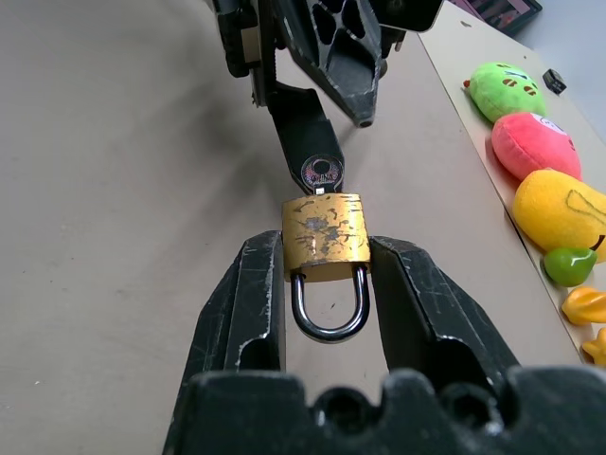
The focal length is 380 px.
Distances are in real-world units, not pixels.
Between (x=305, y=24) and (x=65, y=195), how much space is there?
4.55 inches

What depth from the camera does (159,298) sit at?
14.8cm

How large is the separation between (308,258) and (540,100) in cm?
39.6

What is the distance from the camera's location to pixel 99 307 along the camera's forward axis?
0.14 meters

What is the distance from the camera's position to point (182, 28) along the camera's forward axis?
0.25m

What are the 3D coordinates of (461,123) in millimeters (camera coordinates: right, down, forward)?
(165, -105, 378)

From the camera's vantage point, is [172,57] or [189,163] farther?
[172,57]

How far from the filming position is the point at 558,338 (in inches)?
10.23

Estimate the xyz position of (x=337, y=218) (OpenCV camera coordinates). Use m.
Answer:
(0.011, -0.002, 0.107)

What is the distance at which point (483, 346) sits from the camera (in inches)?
2.47

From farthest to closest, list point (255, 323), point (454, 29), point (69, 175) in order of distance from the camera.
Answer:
point (454, 29) > point (69, 175) > point (255, 323)

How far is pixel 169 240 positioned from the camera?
0.16m

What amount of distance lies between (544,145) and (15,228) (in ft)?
1.21

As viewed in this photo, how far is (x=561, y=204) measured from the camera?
0.28m

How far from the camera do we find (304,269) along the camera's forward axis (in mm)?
102

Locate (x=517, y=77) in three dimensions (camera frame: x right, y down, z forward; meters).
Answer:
(0.228, -0.156, 0.386)

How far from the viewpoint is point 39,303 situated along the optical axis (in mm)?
127

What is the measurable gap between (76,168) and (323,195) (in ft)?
0.38

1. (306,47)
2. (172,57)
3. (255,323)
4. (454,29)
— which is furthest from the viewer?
(454,29)

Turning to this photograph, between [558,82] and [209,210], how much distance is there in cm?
68.9

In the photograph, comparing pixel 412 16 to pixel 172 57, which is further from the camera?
pixel 172 57

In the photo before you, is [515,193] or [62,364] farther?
[515,193]

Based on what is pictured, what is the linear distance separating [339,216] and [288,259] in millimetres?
19
